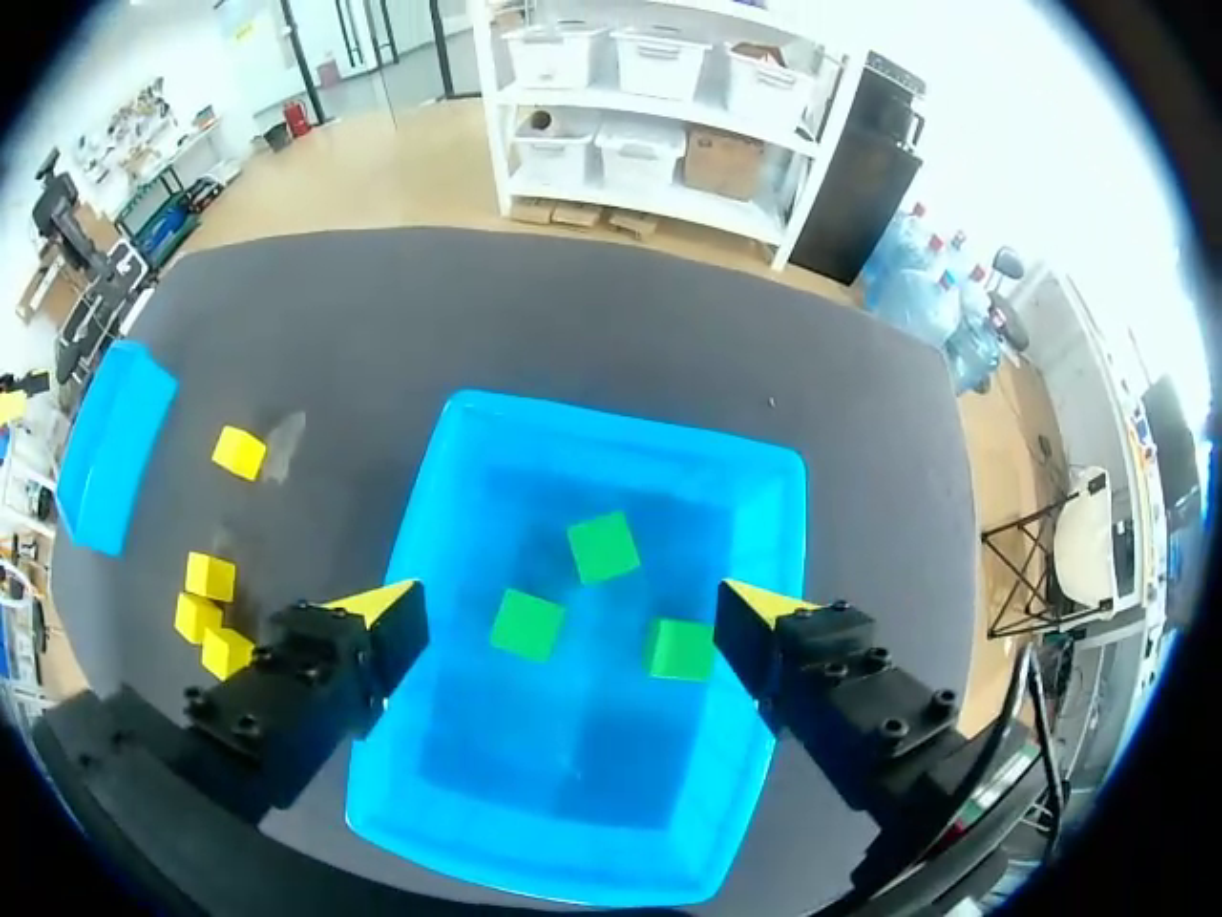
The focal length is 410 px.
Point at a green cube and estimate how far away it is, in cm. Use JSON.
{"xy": [604, 553], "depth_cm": 18.6}
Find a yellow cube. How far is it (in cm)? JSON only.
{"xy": [239, 453], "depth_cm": 21.7}
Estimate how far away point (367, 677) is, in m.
0.065
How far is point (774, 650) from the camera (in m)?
0.074
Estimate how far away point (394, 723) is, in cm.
14.6
